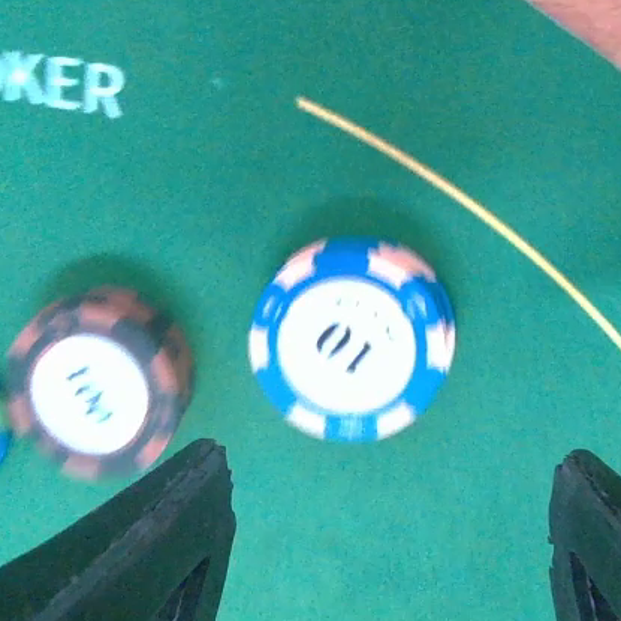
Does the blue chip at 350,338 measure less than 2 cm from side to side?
No.
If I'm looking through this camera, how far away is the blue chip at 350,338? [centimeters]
Around 11.8 cm.
